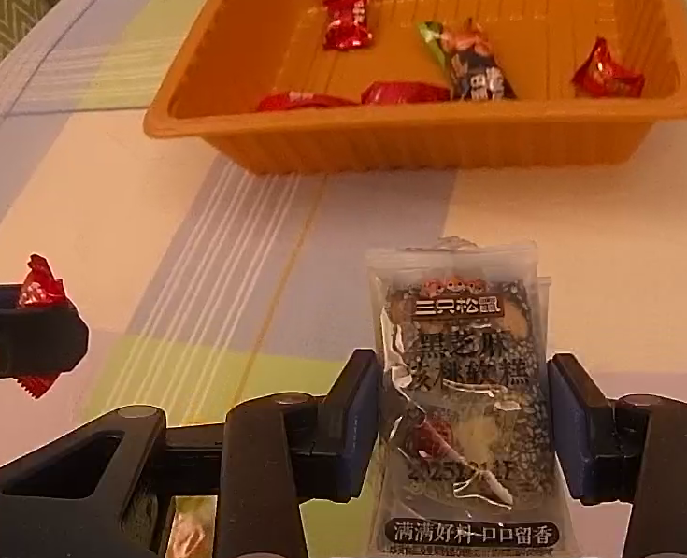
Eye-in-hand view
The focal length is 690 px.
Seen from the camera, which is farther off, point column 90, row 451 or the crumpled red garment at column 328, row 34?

I can't tell, because I don't see any crumpled red garment.

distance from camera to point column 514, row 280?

about 140 millimetres

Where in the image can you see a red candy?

column 37, row 288

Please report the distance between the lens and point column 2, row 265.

about 398 millimetres

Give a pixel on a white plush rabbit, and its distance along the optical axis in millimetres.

This image doesn't seem to have a white plush rabbit in it.

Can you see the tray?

yes

